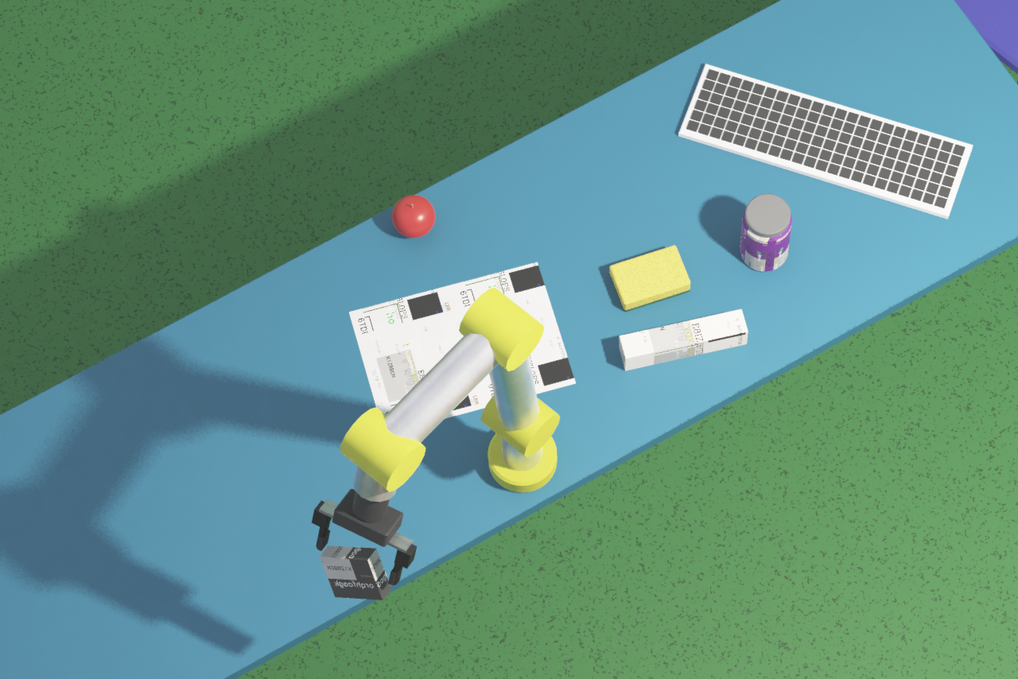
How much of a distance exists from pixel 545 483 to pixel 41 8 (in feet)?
5.544

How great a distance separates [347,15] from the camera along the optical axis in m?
5.868

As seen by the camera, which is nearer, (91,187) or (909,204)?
(909,204)

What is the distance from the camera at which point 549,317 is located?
4848 millimetres

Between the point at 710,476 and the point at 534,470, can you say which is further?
the point at 710,476

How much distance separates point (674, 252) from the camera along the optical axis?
15.925 feet

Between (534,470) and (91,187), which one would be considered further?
(91,187)

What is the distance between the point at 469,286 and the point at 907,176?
692 millimetres

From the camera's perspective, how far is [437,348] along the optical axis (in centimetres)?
483.1

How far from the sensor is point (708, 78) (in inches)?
196.53

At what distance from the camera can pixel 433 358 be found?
4.825m

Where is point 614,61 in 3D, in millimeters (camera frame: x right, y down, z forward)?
(191, -504, 5814)

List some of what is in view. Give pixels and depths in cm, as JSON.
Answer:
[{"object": "jar", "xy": [766, 232], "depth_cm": 475.3}, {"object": "sponge", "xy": [650, 278], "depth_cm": 483.7}]

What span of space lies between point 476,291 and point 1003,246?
805mm

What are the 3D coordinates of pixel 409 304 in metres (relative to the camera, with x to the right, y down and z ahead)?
(-0.151, -0.054, 4.863)

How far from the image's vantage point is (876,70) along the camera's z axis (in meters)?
5.008

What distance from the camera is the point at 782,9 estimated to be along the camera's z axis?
199.11 inches

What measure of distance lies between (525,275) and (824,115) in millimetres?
532
